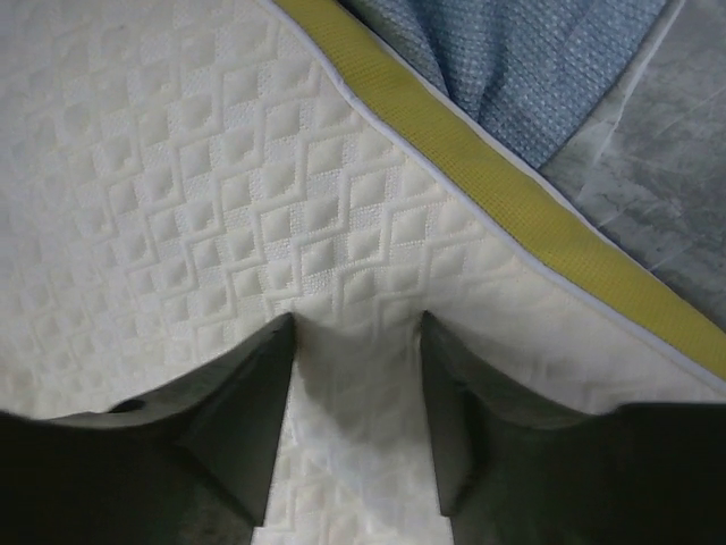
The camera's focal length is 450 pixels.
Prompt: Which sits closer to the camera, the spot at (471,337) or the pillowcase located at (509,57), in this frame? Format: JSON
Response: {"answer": "spot at (471,337)"}

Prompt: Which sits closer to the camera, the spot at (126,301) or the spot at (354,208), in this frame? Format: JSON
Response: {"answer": "spot at (354,208)"}

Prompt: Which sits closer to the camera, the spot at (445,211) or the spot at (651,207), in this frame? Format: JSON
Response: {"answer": "spot at (445,211)"}

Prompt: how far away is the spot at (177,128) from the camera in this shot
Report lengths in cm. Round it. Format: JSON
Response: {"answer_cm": 13}

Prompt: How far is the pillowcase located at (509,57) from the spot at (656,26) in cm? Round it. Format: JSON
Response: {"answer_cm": 5}

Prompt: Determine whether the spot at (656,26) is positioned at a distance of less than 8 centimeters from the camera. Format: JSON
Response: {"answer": false}

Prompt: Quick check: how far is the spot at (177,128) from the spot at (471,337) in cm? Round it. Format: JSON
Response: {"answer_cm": 11}

